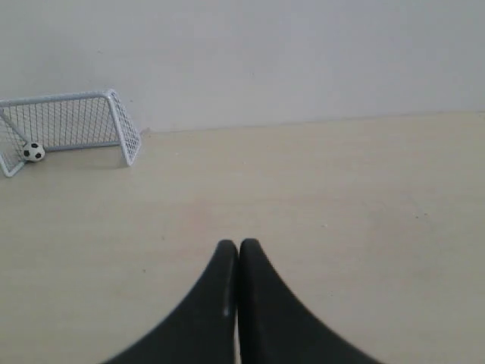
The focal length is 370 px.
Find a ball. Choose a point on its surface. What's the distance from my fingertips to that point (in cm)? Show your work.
Where the fingertips would meet: at (239, 265), depth ~ 12.0 cm
Ball: at (32, 152), depth ~ 63.9 cm
Ahead = object depth - fingertip depth = 63.9 - 12.0 = 51.9 cm
Right of the fingertips ~ -35.3 cm
Down from the fingertips ~ -5.7 cm
Straight-line distance = sqrt(ahead**2 + right**2 + down**2) = sqrt(51.9**2 + (-35.3)**2 + (-5.7)**2) = 63.0 cm
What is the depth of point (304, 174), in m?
0.535
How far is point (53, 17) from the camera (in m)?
0.602
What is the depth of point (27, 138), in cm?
65.9
